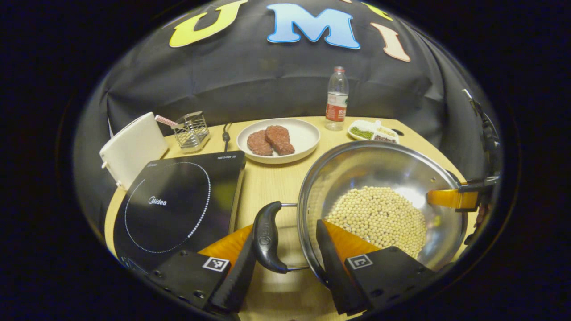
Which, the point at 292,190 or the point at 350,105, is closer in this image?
the point at 292,190

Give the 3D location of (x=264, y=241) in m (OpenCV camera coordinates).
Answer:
(-0.017, 0.073, 0.098)

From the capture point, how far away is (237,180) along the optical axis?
19.9 centimetres

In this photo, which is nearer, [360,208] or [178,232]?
[178,232]

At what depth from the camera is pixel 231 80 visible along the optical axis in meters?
0.408

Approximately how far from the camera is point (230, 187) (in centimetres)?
18.7

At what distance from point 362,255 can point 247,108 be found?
564 mm

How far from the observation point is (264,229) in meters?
0.108

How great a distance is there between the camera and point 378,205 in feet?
0.596

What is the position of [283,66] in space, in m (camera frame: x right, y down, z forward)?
(-0.007, -0.386, 0.396)

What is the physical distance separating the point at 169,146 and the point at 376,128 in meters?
0.762

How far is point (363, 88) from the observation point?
0.426 meters

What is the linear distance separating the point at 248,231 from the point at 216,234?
45 mm

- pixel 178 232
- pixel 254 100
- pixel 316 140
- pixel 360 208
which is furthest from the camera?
pixel 254 100

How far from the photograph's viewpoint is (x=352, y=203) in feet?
0.638

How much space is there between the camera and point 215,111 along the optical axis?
48.4cm

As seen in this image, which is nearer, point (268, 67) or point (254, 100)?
point (268, 67)

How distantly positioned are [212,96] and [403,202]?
65.8 centimetres

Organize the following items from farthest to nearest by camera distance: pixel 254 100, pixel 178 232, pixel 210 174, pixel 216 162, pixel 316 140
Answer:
pixel 254 100 > pixel 316 140 > pixel 216 162 > pixel 210 174 > pixel 178 232

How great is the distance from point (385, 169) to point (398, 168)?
0.028m

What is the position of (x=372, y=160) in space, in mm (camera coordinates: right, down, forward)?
(150, -3, 214)

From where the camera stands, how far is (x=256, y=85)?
0.439 metres

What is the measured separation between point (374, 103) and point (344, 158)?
1.584ft
